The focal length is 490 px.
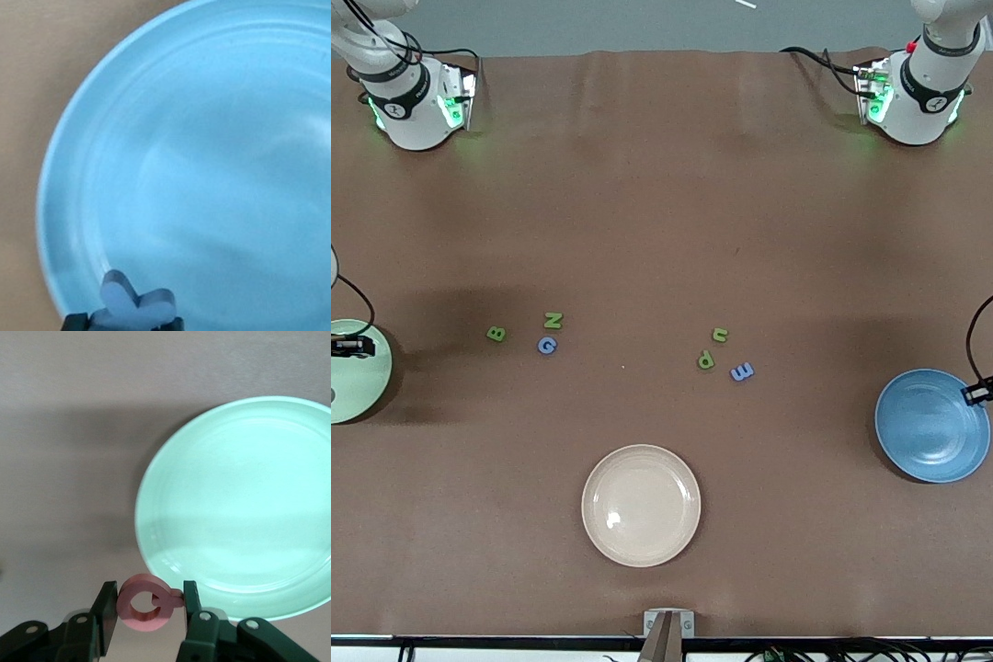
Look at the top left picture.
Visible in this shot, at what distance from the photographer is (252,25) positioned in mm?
205

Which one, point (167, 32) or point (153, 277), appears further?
point (153, 277)

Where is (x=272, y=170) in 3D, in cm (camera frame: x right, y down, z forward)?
(4.9, 0.3, 22.6)

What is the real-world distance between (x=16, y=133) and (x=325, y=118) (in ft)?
0.465

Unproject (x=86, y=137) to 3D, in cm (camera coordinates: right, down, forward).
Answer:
(-3.4, -1.2, 21.1)

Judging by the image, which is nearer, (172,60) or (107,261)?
(172,60)

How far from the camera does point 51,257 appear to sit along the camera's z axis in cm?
21.3

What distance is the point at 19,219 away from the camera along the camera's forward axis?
0.235m

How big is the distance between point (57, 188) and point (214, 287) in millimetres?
91

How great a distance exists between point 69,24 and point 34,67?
0.082ft

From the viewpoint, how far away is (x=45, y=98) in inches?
8.77

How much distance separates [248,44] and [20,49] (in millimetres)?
101

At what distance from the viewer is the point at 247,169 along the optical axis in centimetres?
22.5

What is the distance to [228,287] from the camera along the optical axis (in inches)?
9.35

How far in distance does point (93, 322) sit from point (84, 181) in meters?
0.081

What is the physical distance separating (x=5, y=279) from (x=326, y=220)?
0.160 m

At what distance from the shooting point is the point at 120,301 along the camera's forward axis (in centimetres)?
14.2

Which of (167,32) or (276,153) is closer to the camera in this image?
(167,32)

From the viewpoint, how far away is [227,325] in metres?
0.241

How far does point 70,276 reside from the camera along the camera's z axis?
0.221 metres

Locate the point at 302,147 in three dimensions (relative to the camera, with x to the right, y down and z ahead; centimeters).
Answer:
(6.2, -0.8, 22.3)
